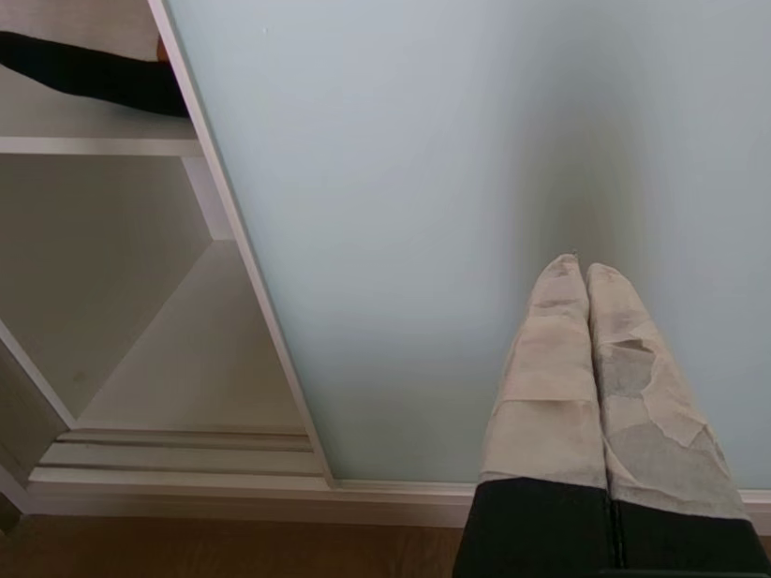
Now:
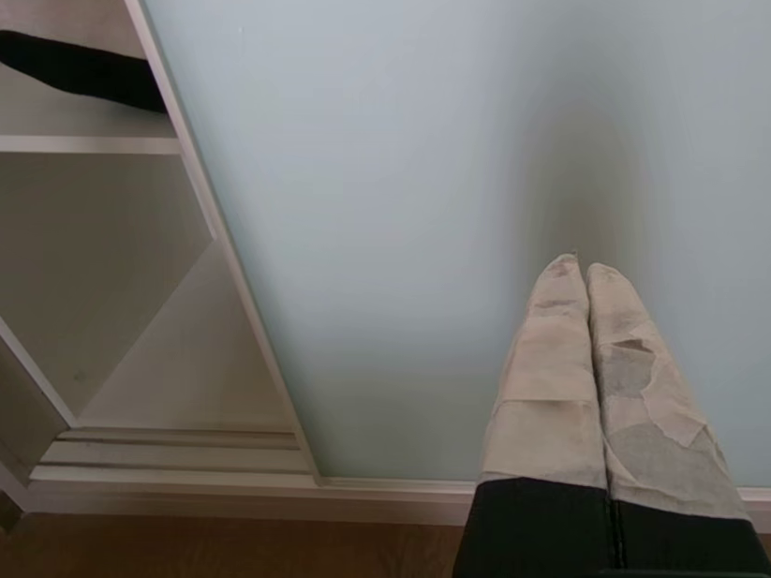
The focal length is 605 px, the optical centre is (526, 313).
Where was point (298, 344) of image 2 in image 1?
[297, 345]
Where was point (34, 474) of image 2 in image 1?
[33, 476]
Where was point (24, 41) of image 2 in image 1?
[23, 42]
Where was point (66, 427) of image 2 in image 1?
[65, 429]
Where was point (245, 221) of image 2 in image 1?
[245, 222]
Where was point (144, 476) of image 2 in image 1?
[144, 477]
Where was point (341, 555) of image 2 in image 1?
[341, 557]
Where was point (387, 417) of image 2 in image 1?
[387, 418]
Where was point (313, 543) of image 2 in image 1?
[313, 545]
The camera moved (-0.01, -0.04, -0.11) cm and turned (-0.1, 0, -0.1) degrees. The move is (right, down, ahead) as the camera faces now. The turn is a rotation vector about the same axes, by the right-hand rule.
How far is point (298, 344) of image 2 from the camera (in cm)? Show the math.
Same point in image 1: (297, 345)
Lens distortion: small
Without the rotation = (297, 345) rotated by (0.1, 0, 0.1) degrees = (297, 344)
Parallax in x = 297 - 298 = -1 px, too small to triangulate
Estimated depth ~ 66.3 cm
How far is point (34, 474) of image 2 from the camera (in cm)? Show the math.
Same point in image 1: (33, 476)
Lens distortion: small
Without the rotation = (33, 476) rotated by (0.1, 0, 0.1) degrees = (33, 474)
Parallax in x = 33 - 34 = -1 px, too small to triangulate
Estimated depth ~ 81.0 cm
